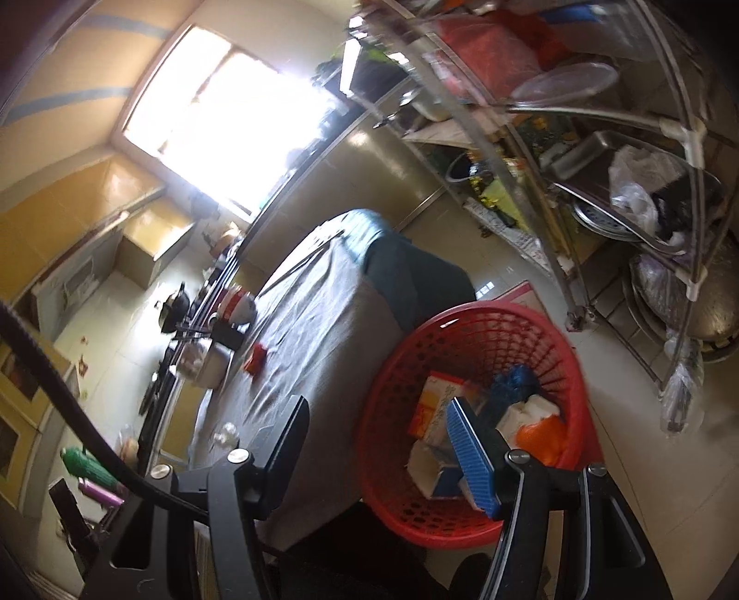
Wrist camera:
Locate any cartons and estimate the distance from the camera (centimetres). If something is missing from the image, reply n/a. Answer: (439,406), 30 cm
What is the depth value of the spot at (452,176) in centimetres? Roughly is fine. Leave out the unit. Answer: 90
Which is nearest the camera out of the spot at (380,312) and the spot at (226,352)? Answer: spot at (380,312)
